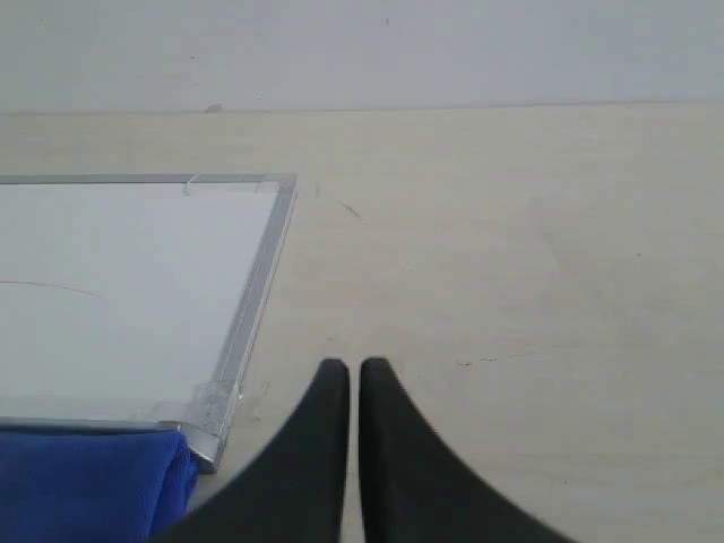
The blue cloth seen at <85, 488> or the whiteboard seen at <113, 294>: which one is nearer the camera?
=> That would be the blue cloth.
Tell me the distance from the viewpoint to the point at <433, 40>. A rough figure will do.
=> It's 63 centimeters away.
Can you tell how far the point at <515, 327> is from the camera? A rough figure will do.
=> Roughly 37 centimeters from the viewpoint.
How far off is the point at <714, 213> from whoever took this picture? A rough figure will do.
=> The camera is 46 centimeters from the point at <714, 213>.
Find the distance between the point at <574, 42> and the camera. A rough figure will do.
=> Depth: 62 centimeters.
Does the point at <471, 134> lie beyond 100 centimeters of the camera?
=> no
